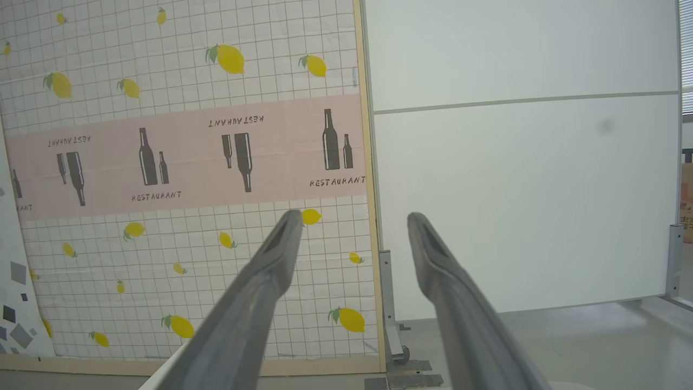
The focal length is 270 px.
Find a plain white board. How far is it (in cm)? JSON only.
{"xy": [461, 50], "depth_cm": 87.9}
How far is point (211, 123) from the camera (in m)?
0.78
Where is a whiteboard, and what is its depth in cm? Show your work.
Position in the image: (537, 180)
Edges: (524, 103), (541, 307)
Size in the image = sqrt((541 - 524)^2 + (307 - 103)^2) = 205 px
Physical size: about 73.9 cm
Distance = focal length * physical size / size in the image = 270 * 73.9 / 205 = 97.3 cm
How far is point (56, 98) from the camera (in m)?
0.79
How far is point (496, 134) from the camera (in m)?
0.91
